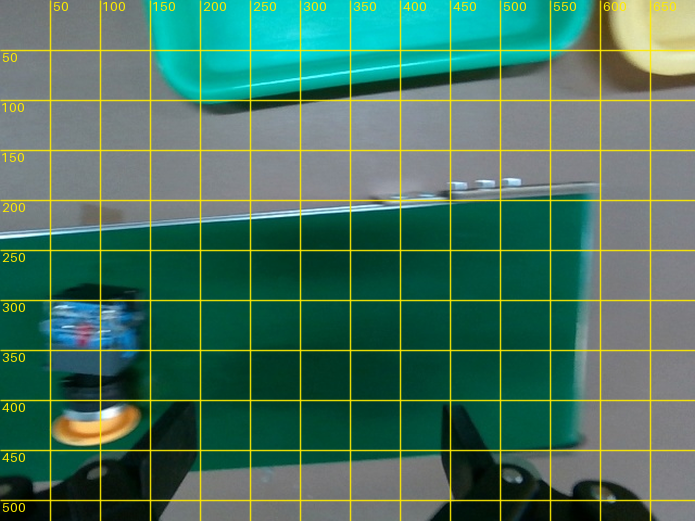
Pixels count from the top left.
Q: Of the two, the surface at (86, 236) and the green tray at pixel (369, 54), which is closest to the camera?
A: surface at (86, 236)
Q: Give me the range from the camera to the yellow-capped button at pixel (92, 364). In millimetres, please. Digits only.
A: 214
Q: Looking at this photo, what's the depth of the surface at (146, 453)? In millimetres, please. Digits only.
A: 116
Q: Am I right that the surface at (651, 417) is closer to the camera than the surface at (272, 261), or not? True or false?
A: False
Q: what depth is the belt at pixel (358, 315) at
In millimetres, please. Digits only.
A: 229
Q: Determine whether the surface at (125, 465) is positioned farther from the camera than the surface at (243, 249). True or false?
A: False
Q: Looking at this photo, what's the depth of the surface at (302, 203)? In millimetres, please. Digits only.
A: 286
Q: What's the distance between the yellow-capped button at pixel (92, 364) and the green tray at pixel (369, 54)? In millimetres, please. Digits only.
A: 237
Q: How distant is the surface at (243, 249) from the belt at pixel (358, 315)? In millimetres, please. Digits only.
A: 71
